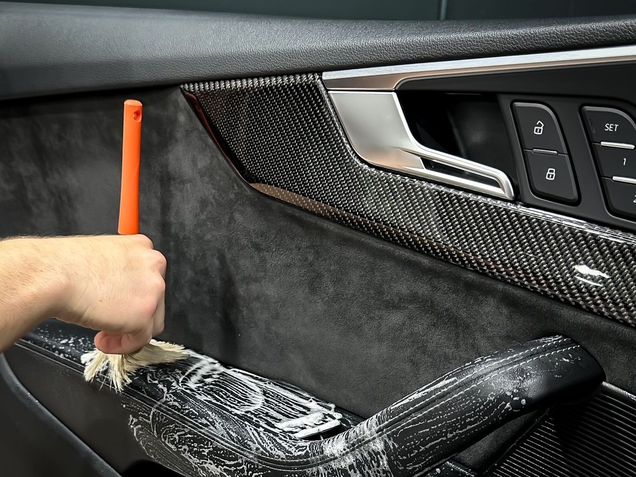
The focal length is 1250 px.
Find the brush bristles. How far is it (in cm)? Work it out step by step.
Location: (129, 362)
Edge pixels: (85, 372), (185, 350)
Size in pixels = √((185 − 85)² + (372 − 350)²) = 102 px
Physical size ≈ 7.7 cm
Distance from the camera = focal length × physical size ÷ size in pixels = 1250 × 7.7 ÷ 102 = 94.4 cm
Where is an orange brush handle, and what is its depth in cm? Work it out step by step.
Location: (130, 169)
Edge pixels: (128, 234), (132, 98)
Size in pixels = √((132 − 128)² + (234 − 98)²) = 136 px
Physical size ≈ 9.8 cm
Distance from the camera = focal length × physical size ÷ size in pixels = 1250 × 9.8 ÷ 136 = 90.1 cm
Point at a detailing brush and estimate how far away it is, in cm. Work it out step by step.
Location: (128, 226)
Edge pixels: (119, 390), (131, 98)
Size in pixels = √((131 − 119)² + (390 − 98)²) = 292 px
Physical size ≈ 21.6 cm
Distance from the camera = focal length × physical size ÷ size in pixels = 1250 × 21.6 ÷ 292 = 92.5 cm
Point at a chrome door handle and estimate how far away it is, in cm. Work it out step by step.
Location: (403, 148)
Edge pixels: (328, 92), (511, 198)
Size in pixels = √((511 − 328)² + (198 − 92)²) = 211 px
Physical size ≈ 13.5 cm
Distance from the camera = focal length × physical size ÷ size in pixels = 1250 × 13.5 ÷ 211 = 80.0 cm
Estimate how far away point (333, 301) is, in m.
0.865
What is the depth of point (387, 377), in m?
0.852
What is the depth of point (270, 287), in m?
0.901
